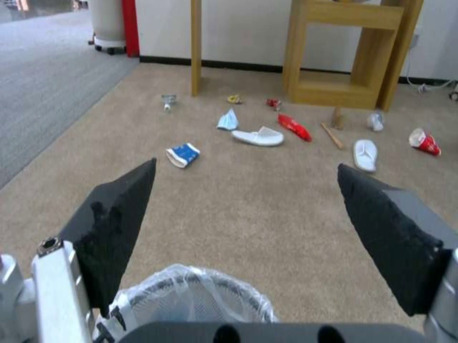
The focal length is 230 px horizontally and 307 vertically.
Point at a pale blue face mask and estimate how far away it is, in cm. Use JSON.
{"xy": [228, 122], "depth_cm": 122.6}
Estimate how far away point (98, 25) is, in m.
2.13
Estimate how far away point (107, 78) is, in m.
1.72
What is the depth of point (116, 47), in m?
2.23
